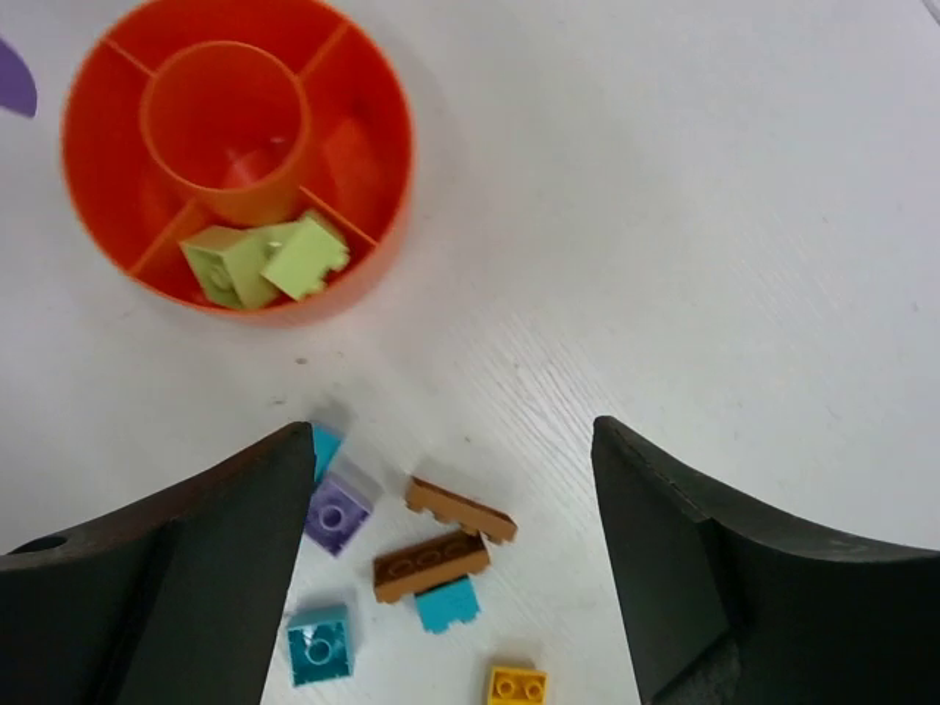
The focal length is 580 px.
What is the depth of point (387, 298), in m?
0.344
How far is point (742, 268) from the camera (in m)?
0.370
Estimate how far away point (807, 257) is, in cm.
37.6
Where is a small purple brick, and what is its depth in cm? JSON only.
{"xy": [341, 510], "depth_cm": 31.2}
